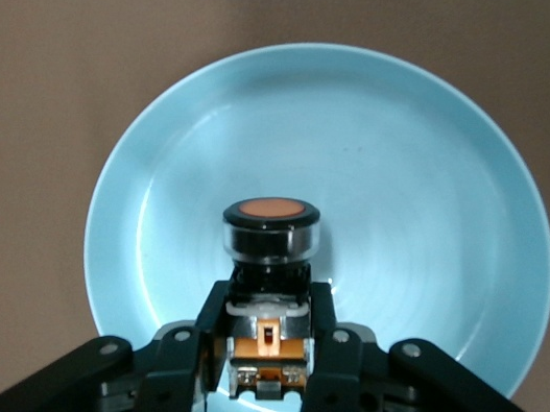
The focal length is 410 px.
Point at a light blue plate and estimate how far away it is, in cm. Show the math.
Pixel: (435, 252)
Endpoints: (100, 178), (549, 236)
Apparent size = sqrt((549 - 100)**2 + (236 - 178)**2) = 453 px
Actual size ~ 17.7 cm
Distance = focal length * actual size / apparent size = 410 * 17.7 / 453 = 16.0 cm
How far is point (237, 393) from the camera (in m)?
0.133
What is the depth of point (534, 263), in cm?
15.4
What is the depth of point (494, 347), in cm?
16.5
